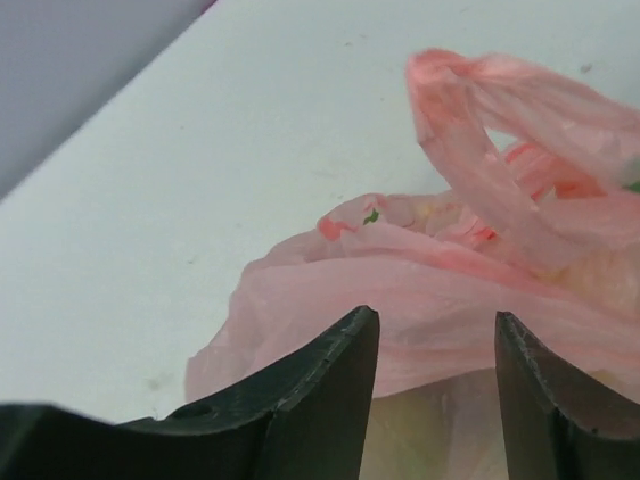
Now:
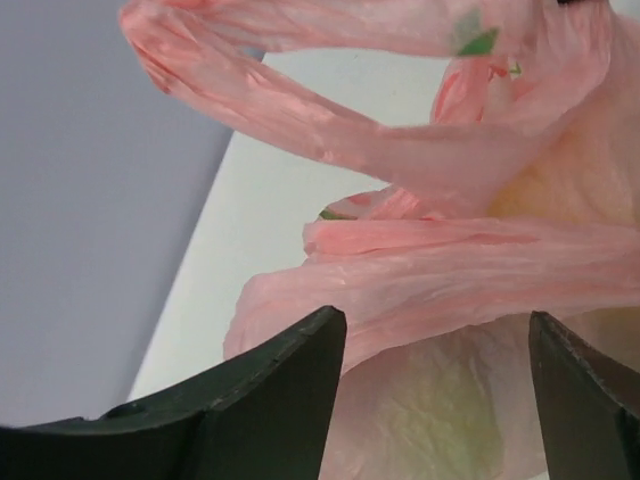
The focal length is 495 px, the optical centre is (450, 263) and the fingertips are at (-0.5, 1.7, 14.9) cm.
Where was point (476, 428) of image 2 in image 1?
[433, 459]
